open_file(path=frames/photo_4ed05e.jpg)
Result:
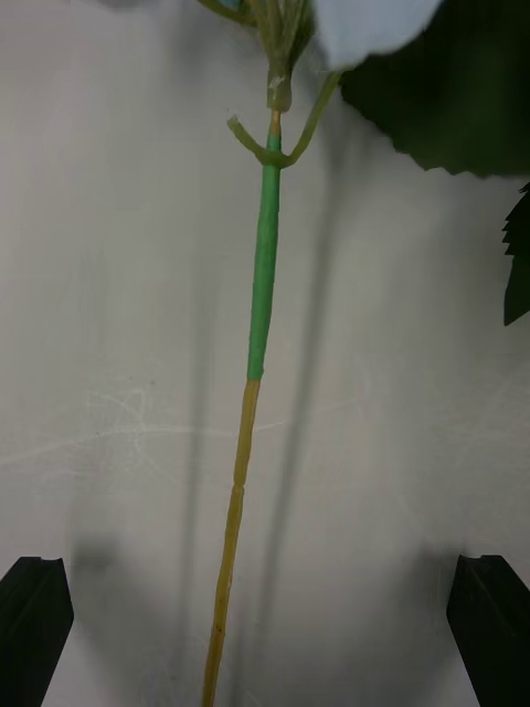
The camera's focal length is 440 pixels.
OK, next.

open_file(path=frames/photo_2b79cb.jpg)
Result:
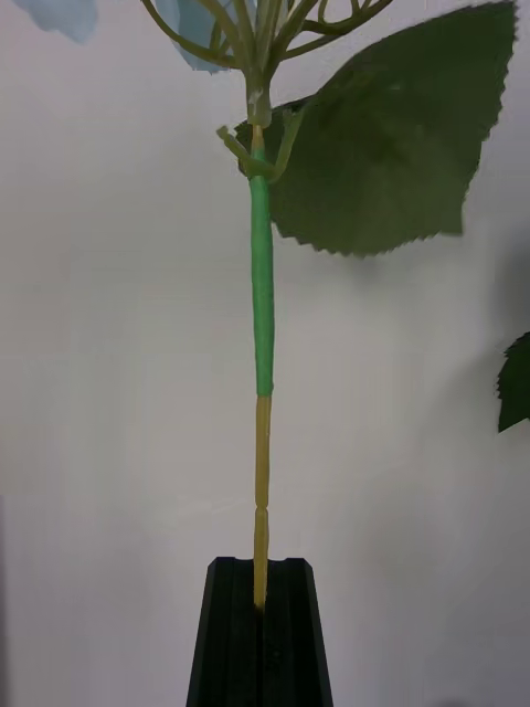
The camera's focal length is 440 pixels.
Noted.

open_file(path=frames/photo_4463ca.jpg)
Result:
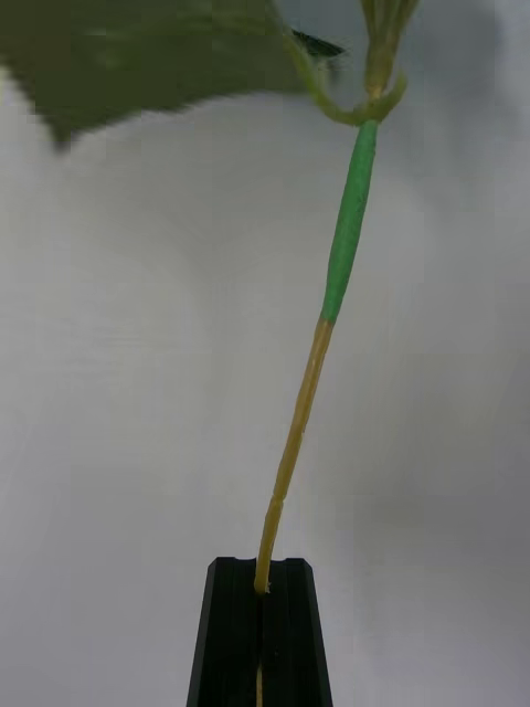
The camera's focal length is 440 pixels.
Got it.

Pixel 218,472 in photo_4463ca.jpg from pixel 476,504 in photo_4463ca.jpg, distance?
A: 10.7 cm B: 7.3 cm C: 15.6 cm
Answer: A: 10.7 cm
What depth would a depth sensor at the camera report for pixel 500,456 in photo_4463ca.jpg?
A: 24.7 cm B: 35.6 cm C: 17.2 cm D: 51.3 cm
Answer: C: 17.2 cm
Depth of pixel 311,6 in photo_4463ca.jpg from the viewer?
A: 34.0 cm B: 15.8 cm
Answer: B: 15.8 cm
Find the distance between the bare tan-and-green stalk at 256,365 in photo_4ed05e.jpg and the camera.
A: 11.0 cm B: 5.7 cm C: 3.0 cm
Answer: A: 11.0 cm
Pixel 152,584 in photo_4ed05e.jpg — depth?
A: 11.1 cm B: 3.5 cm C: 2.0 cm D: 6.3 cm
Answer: A: 11.1 cm
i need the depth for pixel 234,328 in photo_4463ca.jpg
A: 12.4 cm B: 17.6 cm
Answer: B: 17.6 cm
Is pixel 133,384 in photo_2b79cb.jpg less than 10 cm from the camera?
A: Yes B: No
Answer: B: No
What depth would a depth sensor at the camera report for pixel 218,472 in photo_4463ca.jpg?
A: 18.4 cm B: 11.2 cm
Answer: A: 18.4 cm
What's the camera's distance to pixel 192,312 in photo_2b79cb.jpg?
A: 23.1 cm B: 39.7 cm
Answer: A: 23.1 cm
